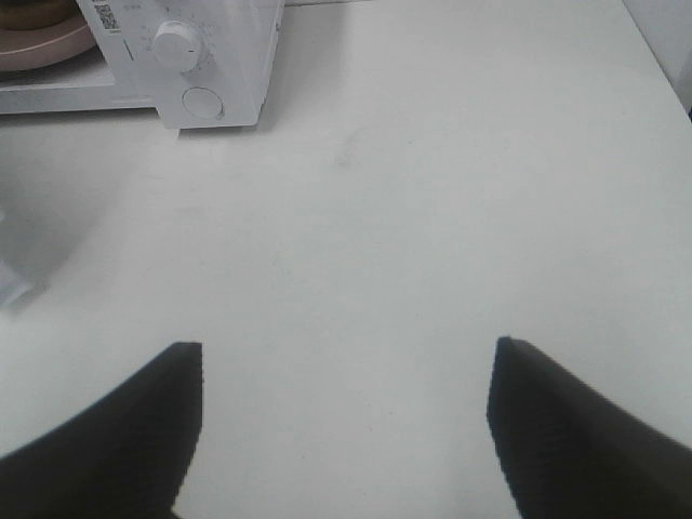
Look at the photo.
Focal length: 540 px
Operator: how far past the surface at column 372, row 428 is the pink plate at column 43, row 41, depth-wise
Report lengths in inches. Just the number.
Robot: 7.0
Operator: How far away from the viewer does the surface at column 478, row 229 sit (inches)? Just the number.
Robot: 16.9
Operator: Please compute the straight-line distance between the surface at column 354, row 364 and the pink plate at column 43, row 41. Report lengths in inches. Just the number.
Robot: 16.7
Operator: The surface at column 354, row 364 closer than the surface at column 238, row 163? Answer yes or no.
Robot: yes
